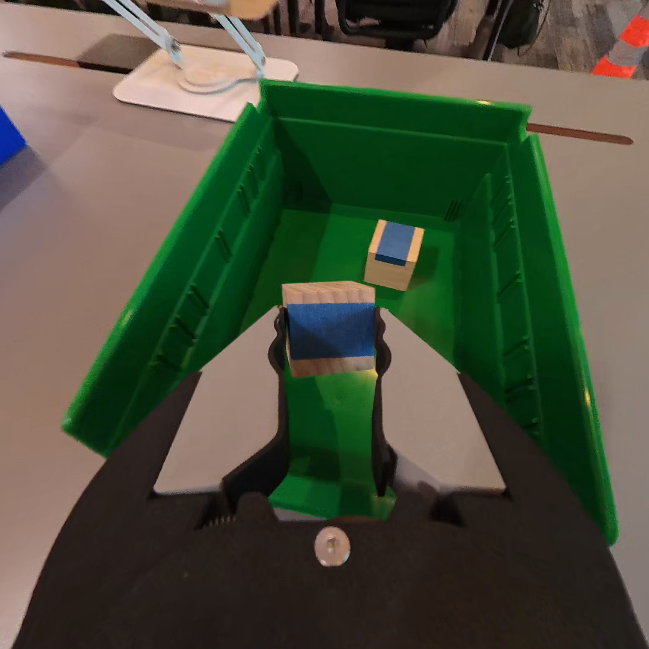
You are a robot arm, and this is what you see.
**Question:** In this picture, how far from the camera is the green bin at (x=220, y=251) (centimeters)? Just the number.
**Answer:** 21.6

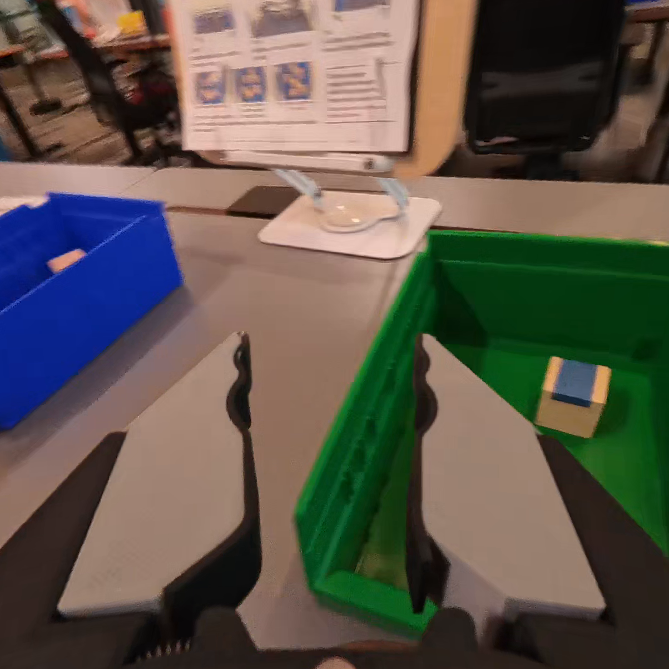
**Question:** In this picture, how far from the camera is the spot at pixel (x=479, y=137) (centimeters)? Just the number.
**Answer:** 191.4

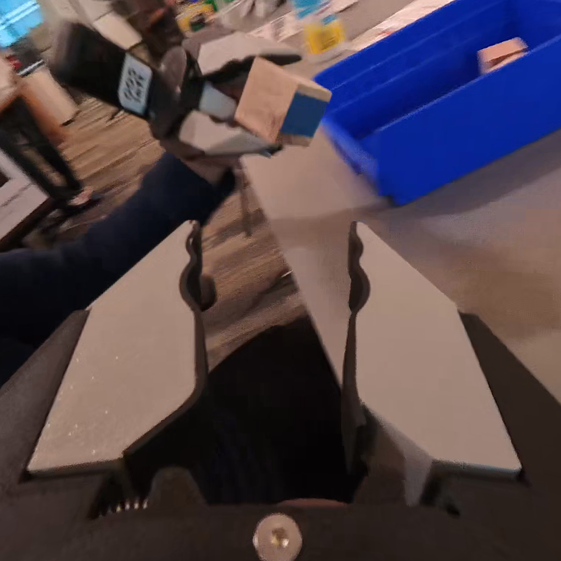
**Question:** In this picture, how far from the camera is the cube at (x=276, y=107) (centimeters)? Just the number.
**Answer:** 24.1

